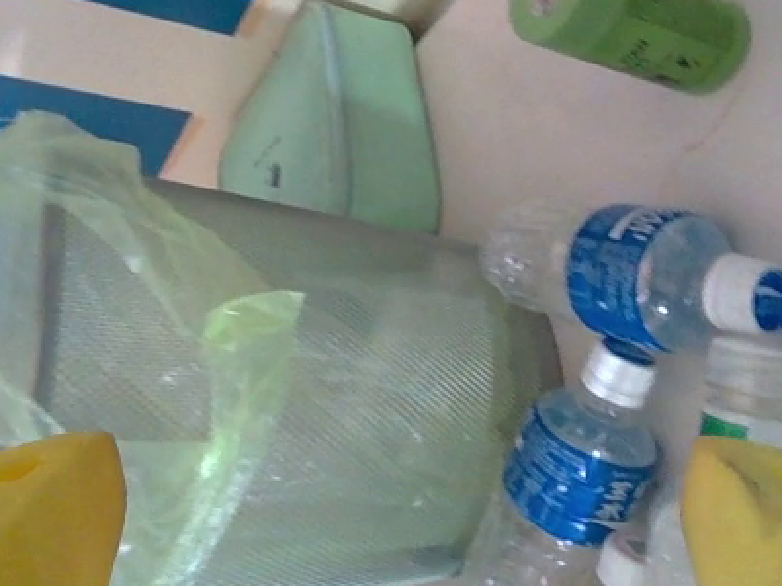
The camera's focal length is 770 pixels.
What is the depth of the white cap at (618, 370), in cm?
34.0
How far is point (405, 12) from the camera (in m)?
0.671
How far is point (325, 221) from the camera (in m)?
0.440
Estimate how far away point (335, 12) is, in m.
0.619
